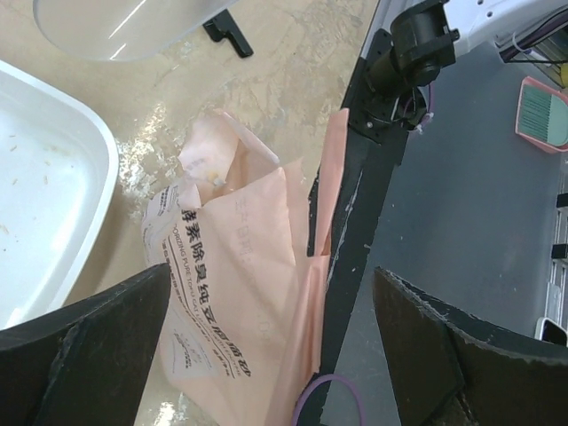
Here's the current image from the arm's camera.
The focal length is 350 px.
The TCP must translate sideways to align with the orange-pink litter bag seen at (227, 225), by 26 mm left.
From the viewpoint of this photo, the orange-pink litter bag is 195 mm away.
